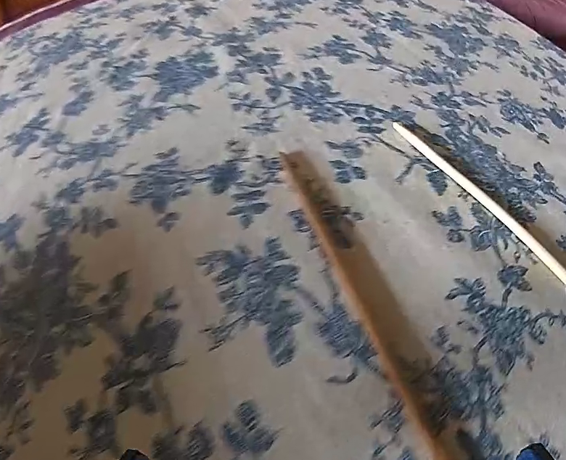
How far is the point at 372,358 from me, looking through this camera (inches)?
6.0 in.
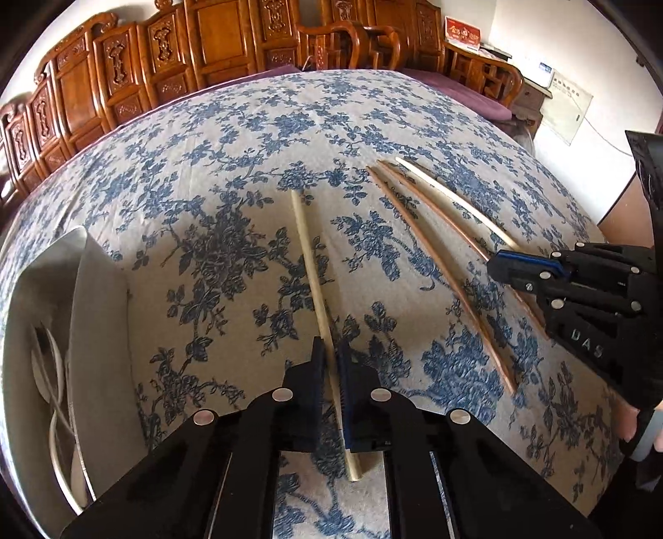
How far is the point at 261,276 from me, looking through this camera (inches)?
5.9 in.
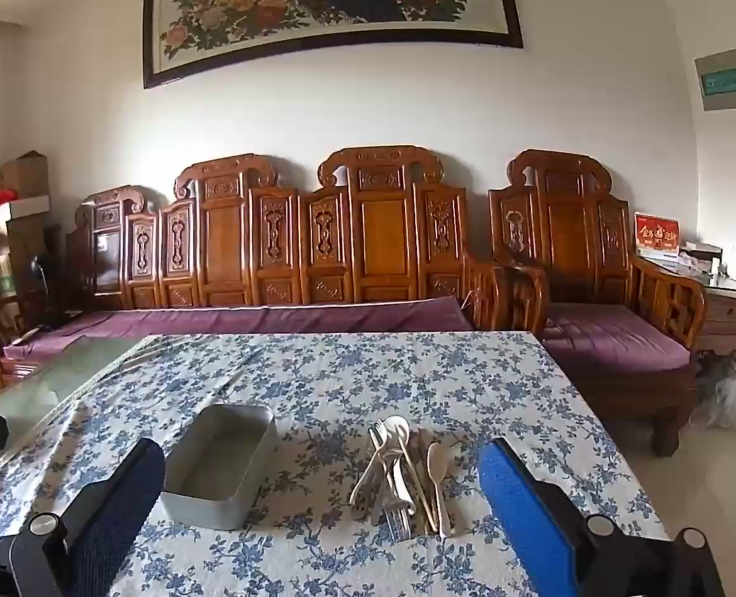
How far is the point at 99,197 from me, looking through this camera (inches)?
65.1 in.
